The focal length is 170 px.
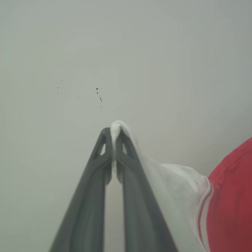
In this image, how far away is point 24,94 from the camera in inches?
16.80

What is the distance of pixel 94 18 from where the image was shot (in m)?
0.424

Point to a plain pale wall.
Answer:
[37, 70]

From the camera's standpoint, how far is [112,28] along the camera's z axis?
433mm

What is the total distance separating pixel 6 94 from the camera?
41.7 centimetres

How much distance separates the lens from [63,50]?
0.424 meters
